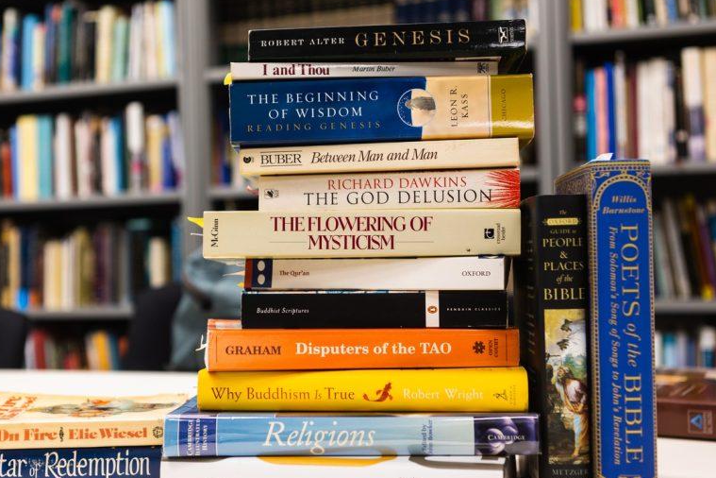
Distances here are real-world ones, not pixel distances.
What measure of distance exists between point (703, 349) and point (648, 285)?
176 cm

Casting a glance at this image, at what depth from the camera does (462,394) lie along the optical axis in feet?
2.06

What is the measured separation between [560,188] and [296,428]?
1.04 feet

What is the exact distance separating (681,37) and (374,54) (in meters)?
1.85

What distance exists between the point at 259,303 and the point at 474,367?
182 millimetres

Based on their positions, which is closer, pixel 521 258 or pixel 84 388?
pixel 521 258

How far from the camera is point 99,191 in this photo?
260cm

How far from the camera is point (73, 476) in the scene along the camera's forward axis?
0.66m

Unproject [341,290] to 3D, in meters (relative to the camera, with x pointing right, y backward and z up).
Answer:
(-0.01, -0.66, -0.04)

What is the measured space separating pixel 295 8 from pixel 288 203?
6.56 feet

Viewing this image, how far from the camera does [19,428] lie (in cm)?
65

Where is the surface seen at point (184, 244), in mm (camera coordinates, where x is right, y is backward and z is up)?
(-527, -2392, -16)

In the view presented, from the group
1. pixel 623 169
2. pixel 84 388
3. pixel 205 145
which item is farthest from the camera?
pixel 205 145

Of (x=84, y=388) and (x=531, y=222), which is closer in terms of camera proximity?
(x=531, y=222)

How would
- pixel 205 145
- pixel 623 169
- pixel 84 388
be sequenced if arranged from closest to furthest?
pixel 623 169 → pixel 84 388 → pixel 205 145

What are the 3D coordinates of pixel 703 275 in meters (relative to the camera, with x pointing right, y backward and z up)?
(0.91, -2.18, -0.10)

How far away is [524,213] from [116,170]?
2.14 meters

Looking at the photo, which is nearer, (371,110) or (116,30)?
(371,110)

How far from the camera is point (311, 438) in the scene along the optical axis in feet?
2.01

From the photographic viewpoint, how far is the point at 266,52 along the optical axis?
0.67m

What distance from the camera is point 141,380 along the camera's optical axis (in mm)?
1274

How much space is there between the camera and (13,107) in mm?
2826

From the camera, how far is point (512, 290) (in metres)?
0.73
